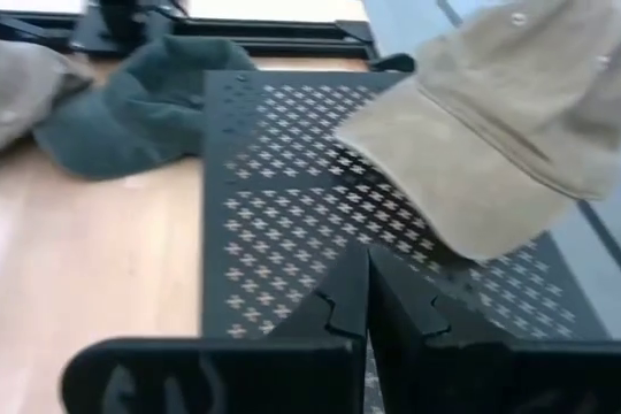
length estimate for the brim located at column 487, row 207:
14.9 centimeters
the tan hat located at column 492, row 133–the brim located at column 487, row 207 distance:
5.5 centimeters
